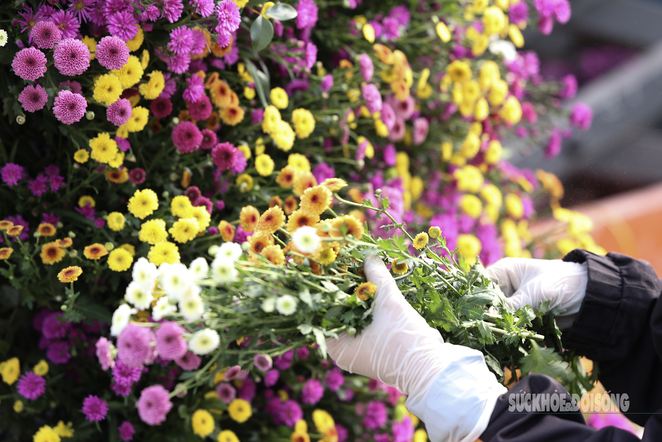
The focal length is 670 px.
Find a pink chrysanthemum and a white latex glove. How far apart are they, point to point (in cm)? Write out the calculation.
Pink chrysanthemum: pixel (134, 345), depth: about 65.2 cm
White latex glove: pixel (542, 284), depth: about 90.0 cm
Difference across the image: about 47.9 cm
Depth difference = 90.0 - 65.2 = 24.8 cm
Straight-line distance = sqrt(difference across the image^2 + depth difference^2) = sqrt(47.9^2 + 24.8^2) = 53.9 cm
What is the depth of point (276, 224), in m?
0.759
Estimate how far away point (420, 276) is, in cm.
78.6
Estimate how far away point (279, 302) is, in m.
0.681
